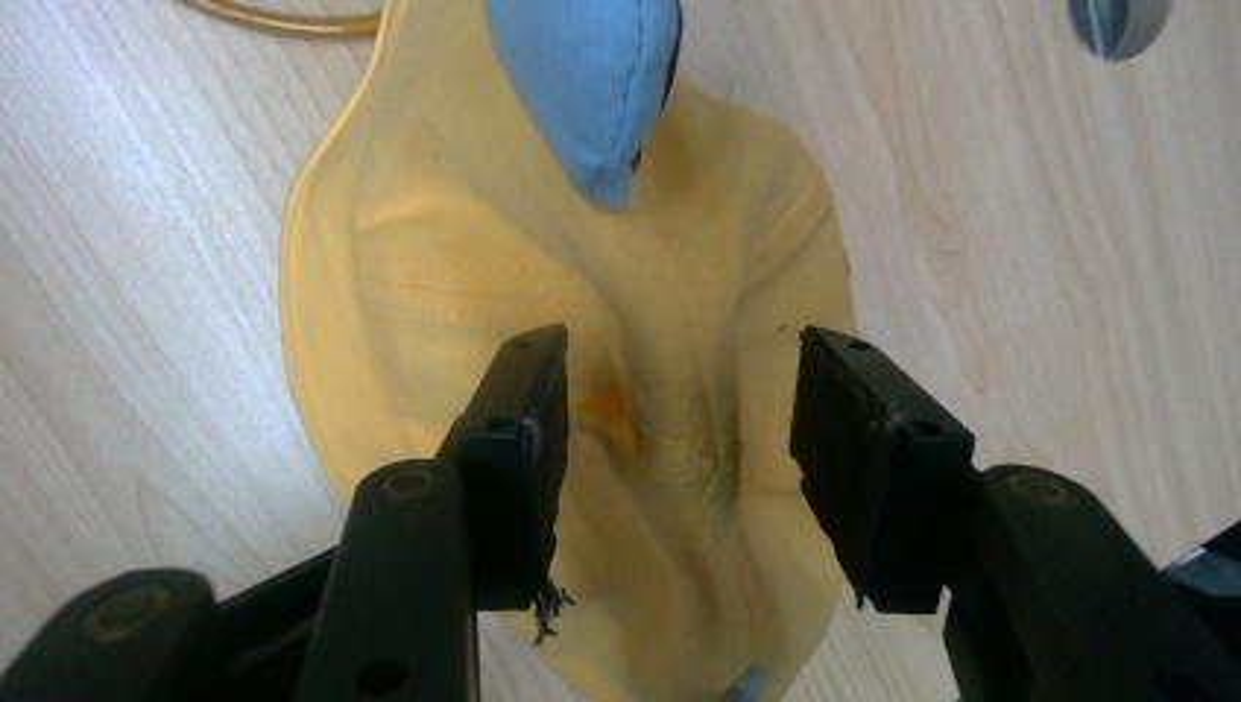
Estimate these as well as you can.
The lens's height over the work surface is 8.5 inches.
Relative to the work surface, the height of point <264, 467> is 0.0 inches.
